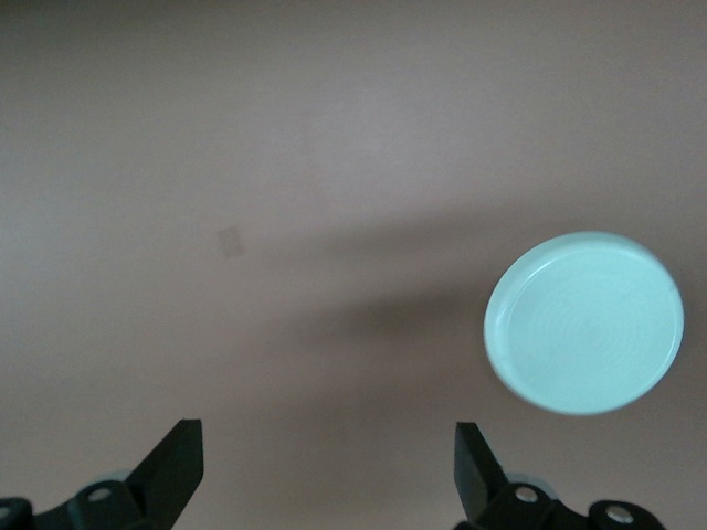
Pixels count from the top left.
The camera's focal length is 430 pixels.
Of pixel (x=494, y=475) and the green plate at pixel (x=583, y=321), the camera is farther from the green plate at pixel (x=583, y=321).
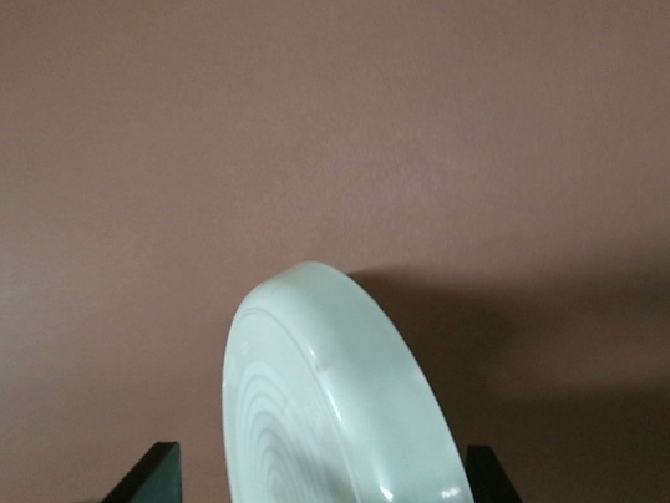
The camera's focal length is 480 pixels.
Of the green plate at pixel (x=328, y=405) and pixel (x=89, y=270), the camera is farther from pixel (x=89, y=270).
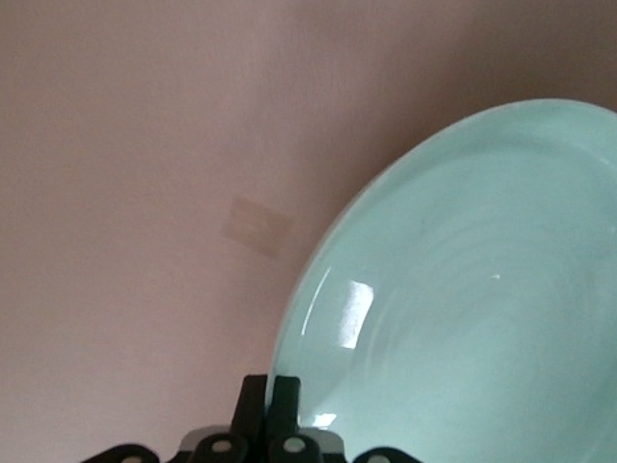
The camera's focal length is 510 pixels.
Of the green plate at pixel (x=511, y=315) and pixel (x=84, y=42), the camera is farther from pixel (x=84, y=42).
